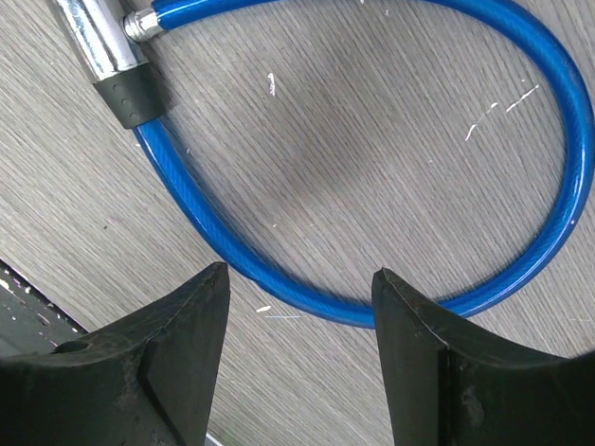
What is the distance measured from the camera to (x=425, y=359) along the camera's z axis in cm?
8.0

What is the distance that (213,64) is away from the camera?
181mm

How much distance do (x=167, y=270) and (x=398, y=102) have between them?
14.9cm

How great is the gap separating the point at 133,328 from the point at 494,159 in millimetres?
180

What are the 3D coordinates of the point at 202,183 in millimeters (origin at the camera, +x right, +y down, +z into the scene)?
(-47, -20, 205)

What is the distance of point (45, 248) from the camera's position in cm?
22.3

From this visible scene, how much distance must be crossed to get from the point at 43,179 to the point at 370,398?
232mm

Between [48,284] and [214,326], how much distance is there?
0.157 metres

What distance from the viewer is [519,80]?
182 mm

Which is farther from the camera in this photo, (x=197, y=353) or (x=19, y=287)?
(x=19, y=287)

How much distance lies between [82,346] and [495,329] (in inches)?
9.27

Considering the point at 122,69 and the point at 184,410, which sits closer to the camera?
the point at 184,410

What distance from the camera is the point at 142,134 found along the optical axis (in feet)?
0.586

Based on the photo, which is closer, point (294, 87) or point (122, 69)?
point (122, 69)

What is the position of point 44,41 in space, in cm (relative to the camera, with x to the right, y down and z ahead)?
(-10.9, -7.8, 17.8)

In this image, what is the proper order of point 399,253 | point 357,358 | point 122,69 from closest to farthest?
point 122,69
point 399,253
point 357,358

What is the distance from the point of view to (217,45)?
178 mm

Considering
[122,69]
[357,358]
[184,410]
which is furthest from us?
[357,358]

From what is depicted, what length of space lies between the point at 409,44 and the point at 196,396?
0.525ft

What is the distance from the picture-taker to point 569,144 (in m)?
0.188

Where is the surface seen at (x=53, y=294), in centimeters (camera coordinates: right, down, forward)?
(-13.9, 4.1, 23.6)

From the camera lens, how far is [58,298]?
237 millimetres

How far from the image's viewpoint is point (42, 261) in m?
0.226
